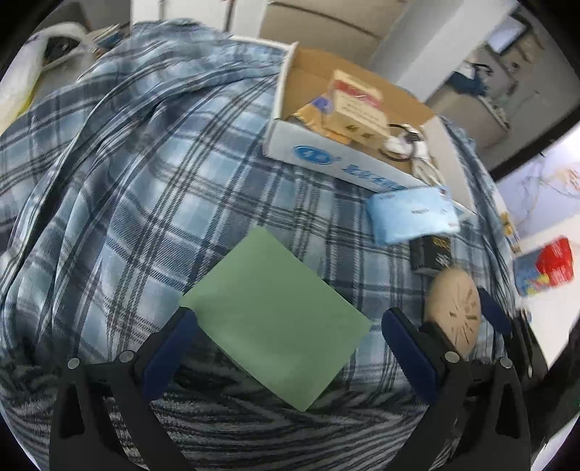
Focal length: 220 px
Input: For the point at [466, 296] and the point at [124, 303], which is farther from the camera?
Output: point at [466, 296]
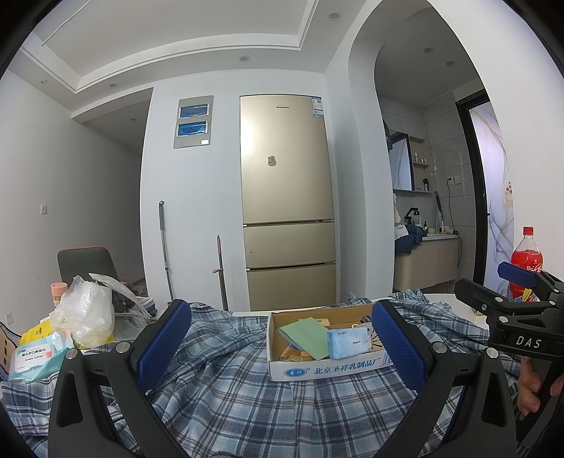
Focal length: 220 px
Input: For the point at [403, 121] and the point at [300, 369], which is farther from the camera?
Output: point at [403, 121]
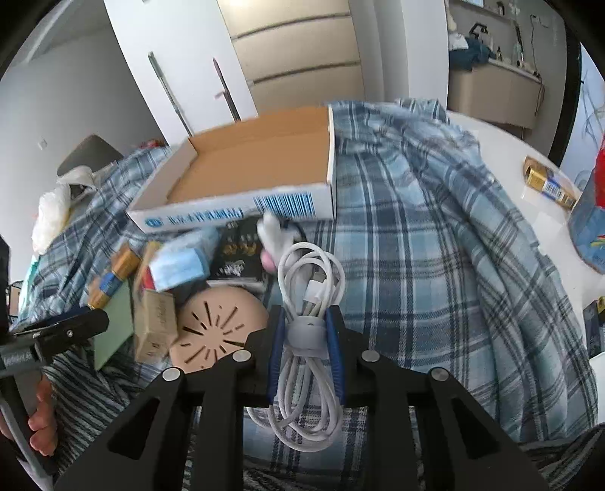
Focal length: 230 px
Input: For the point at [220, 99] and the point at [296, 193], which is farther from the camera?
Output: point at [220, 99]
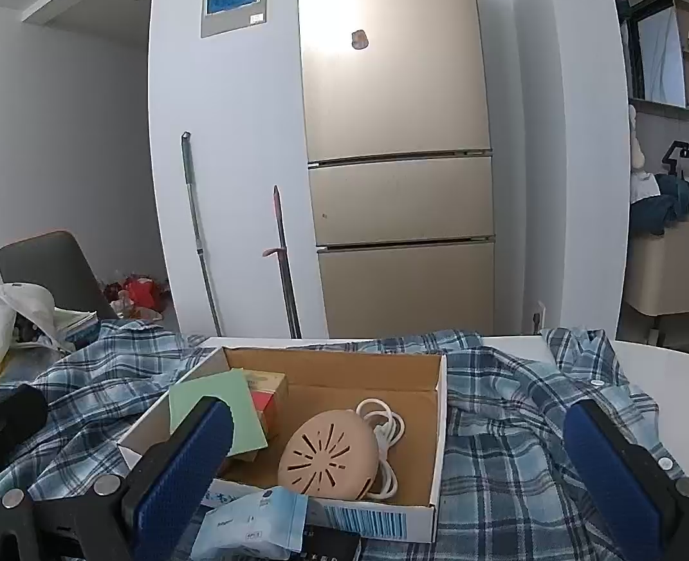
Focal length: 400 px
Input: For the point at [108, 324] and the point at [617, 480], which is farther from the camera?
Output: point at [108, 324]
